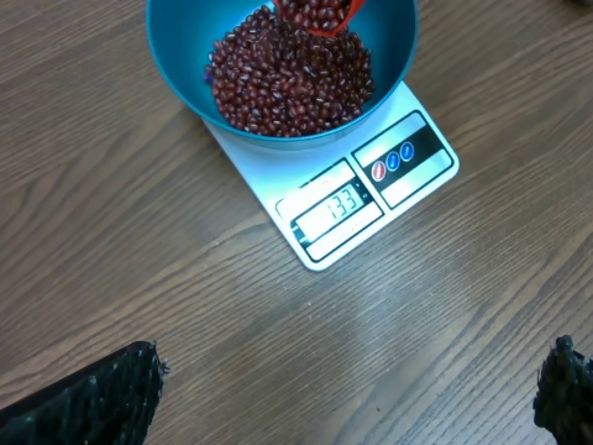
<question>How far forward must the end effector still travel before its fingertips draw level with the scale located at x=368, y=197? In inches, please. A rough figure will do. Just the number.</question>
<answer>9</answer>
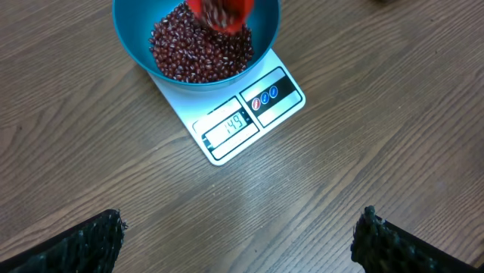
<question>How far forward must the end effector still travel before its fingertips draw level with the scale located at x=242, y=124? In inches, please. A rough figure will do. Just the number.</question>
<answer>9</answer>
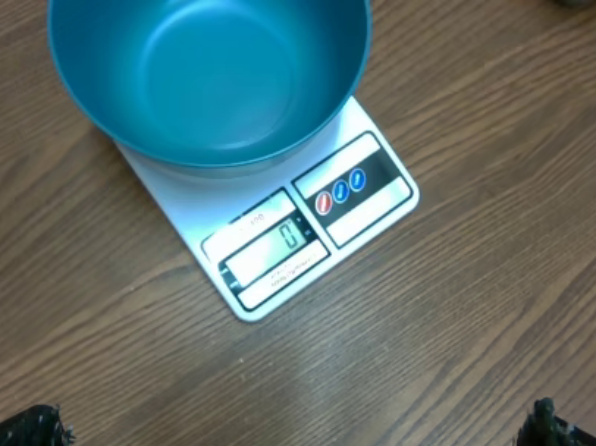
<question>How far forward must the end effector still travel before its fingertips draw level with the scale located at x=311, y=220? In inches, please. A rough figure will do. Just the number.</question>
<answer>9</answer>
